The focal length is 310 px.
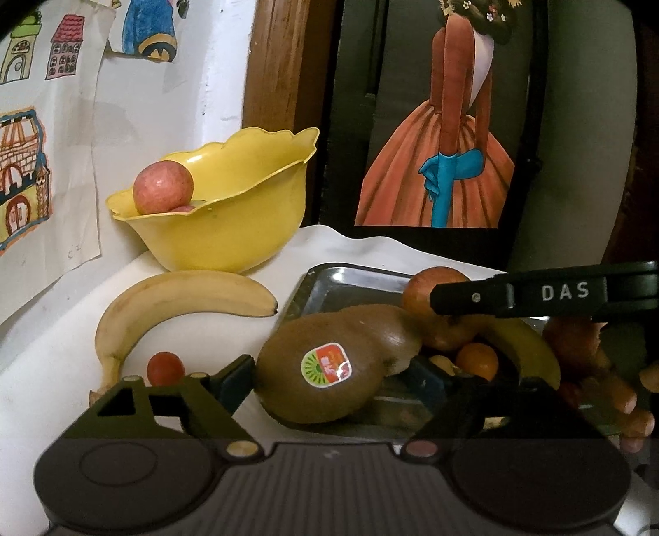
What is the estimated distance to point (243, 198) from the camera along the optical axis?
20.2 centimetres

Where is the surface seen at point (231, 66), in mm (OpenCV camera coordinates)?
(-146, -320, 342)

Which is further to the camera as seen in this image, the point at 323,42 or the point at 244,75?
the point at 323,42

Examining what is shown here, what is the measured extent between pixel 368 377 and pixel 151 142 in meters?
0.350

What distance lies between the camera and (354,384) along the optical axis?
131 millimetres

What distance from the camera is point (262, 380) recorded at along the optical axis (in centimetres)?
13.6

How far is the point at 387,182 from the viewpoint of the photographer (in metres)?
0.703

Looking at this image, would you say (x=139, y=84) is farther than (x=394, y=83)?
No

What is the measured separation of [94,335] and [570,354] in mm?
370

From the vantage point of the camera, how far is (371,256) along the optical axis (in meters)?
0.370

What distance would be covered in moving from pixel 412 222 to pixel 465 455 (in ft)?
2.609

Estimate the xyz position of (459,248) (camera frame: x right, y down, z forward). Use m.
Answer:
(0.413, -0.122, 0.930)

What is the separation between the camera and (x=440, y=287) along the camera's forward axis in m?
0.165

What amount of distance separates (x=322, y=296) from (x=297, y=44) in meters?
0.349

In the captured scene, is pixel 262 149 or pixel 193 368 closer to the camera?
pixel 193 368

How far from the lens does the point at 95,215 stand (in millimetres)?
229

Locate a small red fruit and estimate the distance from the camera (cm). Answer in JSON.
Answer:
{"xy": [165, 367], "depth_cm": 15.7}

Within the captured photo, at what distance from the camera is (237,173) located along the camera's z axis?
346mm
